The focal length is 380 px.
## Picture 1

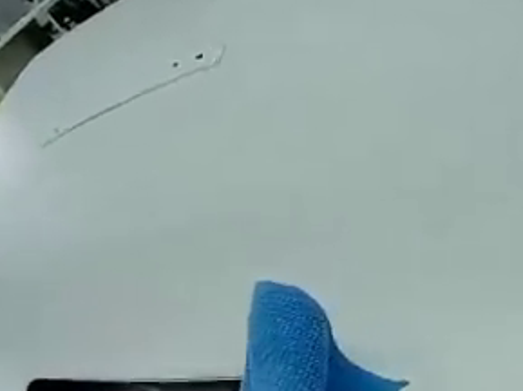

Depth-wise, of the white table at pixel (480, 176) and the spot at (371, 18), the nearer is the white table at pixel (480, 176).
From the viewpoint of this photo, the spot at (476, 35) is 12 inches away.
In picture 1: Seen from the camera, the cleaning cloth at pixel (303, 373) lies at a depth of 4 inches.
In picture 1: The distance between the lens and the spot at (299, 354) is 4 inches.
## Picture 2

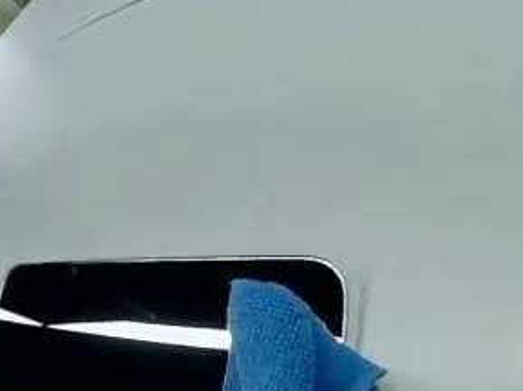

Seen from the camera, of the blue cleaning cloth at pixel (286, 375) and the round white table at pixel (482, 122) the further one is the round white table.
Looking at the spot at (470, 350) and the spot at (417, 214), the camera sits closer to the spot at (470, 350).
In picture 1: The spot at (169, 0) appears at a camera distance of 27 inches.
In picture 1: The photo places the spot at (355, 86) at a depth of 12 inches.
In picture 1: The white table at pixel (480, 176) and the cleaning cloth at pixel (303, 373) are 7 inches apart.
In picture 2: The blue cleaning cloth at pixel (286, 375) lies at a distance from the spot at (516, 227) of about 4 inches.
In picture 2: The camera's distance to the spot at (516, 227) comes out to 5 inches.
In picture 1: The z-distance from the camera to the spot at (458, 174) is 8 inches.
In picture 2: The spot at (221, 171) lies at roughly 8 inches from the camera.
